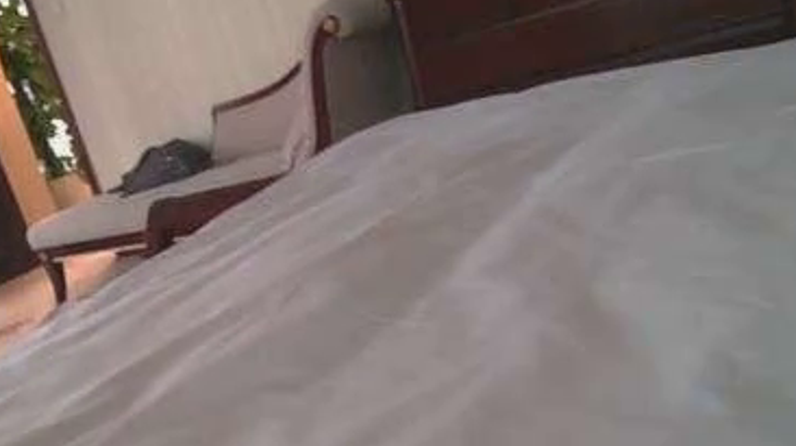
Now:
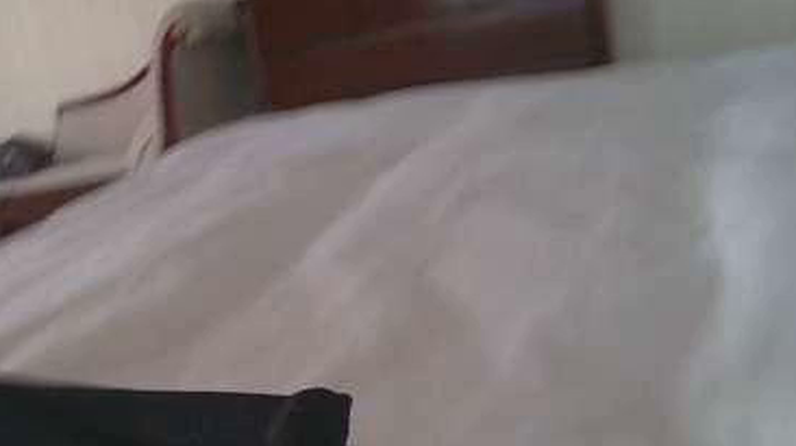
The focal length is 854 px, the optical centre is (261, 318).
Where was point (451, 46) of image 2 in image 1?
[618, 20]
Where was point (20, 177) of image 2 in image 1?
[180, 179]
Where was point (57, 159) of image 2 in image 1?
[215, 161]
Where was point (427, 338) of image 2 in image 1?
[590, 359]
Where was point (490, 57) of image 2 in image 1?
[662, 28]
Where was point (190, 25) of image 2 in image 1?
[340, 18]
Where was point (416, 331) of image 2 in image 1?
[578, 352]
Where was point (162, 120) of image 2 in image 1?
[314, 119]
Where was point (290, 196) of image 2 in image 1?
[443, 200]
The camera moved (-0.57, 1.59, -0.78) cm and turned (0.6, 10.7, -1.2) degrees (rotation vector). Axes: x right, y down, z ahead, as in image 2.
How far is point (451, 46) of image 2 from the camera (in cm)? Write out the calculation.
Match in image 1: (618, 20)
Lens distortion: small
Corrected for the turn = (618, 20) rotated by (-0.6, -10.7, 1.2) degrees = (447, 52)
Disparity in y = 52 - 46 = 6 px, too small to triangulate
Depth by eye ≈ 266.2 cm
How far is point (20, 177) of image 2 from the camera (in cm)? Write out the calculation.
Match in image 1: (180, 179)
Lens distortion: small
Corrected for the turn = (180, 179) rotated by (-0.6, -10.7, 1.2) degrees = (18, 180)
Disparity in y = 180 - 177 = 3 px, too small to triangulate
Depth by eye ≈ 363.4 cm
